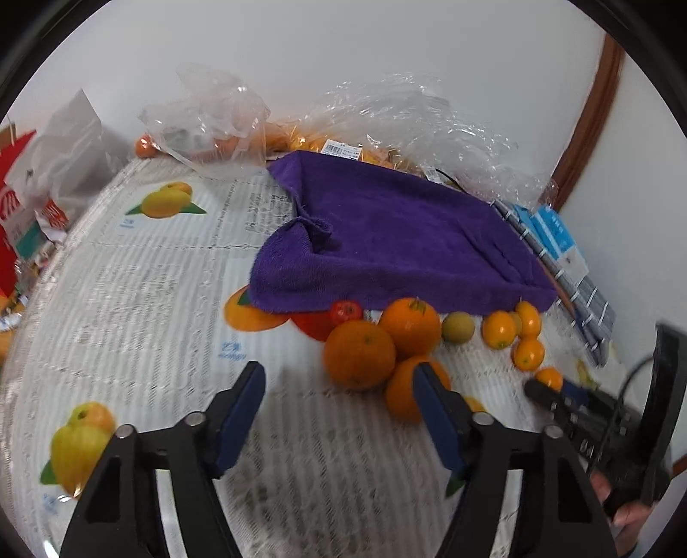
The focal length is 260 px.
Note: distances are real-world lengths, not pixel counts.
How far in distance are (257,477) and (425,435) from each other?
10.2 cm

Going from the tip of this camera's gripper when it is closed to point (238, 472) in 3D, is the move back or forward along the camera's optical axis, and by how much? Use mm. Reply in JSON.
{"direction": "back", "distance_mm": 28}

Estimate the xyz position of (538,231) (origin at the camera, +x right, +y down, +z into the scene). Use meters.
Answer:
(0.406, -0.135, 0.413)

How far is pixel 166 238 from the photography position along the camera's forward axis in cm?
18.9

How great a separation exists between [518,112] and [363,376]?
0.678 m

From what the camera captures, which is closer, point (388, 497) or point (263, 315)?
point (388, 497)

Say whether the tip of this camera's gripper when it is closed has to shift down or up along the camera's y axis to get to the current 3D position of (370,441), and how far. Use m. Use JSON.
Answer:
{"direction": "down", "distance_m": 0.047}

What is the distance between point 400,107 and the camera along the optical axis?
381 mm

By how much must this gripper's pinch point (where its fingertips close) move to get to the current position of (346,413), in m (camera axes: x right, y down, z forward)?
(0.004, 0.032, 0.012)

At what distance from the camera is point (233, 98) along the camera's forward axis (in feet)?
0.640

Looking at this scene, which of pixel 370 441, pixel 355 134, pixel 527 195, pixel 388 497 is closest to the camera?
pixel 388 497

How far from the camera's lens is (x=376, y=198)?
0.323 meters

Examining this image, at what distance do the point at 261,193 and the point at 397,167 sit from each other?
0.783 feet

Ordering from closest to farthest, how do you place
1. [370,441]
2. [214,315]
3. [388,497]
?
[388,497]
[370,441]
[214,315]

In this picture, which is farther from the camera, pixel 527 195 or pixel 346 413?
pixel 527 195

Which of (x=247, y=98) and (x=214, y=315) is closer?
(x=214, y=315)

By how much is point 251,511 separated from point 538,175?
2.851ft

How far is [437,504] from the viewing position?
0.364 ft

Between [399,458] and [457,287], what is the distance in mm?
137

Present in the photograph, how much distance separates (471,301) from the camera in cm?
21.2

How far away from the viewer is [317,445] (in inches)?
4.93

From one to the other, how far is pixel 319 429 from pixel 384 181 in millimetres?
312

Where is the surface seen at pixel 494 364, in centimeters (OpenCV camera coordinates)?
(13.7, 5.9, 19.8)

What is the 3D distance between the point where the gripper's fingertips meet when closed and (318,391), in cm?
2.8

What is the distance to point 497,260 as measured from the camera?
0.310 meters

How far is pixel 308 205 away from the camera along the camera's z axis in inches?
9.99

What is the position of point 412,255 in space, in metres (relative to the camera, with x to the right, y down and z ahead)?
(0.074, -0.043, 0.258)
